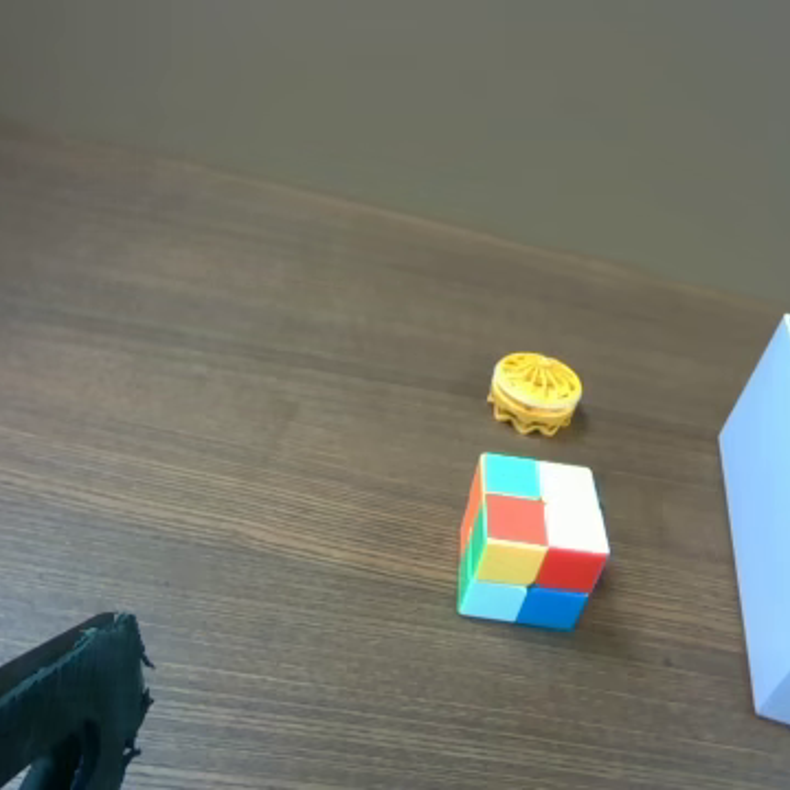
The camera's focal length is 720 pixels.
Quick one: is the round yellow spoked toy @ [534, 396] leftward of the tool tip?
A. No
B. Yes
=> A
Distance between end-effector fingertips and the multicoloured puzzle cube @ [534, 545]?
A. 17.8 centimeters
B. 33.3 centimeters
C. 62.3 centimeters
=> A
Approach-axis distance from fingertips to the round yellow spoked toy @ [534, 396], please.
A. 51.0 centimeters
B. 15.8 centimeters
C. 28.4 centimeters
D. 8.8 centimeters
=> C
